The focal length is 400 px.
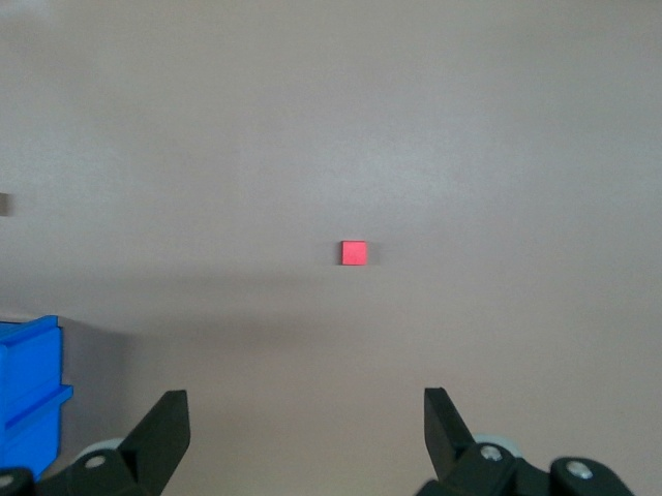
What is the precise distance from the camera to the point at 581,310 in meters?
0.659

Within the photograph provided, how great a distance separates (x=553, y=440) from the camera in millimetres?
681

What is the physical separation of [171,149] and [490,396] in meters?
0.662

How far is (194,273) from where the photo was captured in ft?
2.122

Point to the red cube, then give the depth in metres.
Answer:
(354, 253), 0.614 metres

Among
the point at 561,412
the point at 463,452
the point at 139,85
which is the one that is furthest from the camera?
the point at 561,412

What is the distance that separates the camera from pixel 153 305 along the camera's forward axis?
651 mm

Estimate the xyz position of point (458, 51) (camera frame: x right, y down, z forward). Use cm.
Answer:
(19.4, -30.9, 61.8)

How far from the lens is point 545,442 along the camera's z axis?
681 mm

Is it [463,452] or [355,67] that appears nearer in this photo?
[463,452]

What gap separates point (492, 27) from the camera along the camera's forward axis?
24.19 inches

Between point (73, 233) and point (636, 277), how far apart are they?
92.2 cm

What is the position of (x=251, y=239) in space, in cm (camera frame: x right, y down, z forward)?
(-13.1, -1.7, 64.3)

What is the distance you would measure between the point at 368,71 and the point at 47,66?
498 mm

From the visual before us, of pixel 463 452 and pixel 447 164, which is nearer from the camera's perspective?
pixel 463 452

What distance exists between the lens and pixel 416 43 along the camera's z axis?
0.616 m

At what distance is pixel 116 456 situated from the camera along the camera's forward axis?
0.104 meters

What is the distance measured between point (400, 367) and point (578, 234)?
36.3cm
